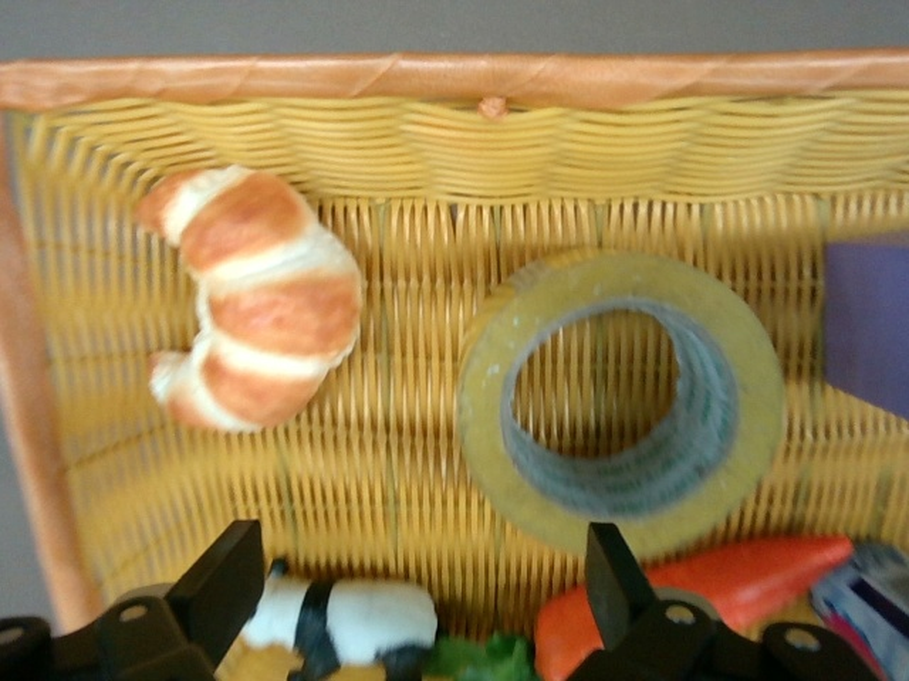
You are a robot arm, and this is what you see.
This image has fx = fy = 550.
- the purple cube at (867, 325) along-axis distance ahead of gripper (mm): 44
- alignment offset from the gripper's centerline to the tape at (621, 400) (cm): right 8, then up 3
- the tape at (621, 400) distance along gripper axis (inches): 3
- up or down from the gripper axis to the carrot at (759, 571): down
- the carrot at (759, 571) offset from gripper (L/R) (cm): right 14
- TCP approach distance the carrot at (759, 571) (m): 0.06
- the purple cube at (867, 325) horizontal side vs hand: right
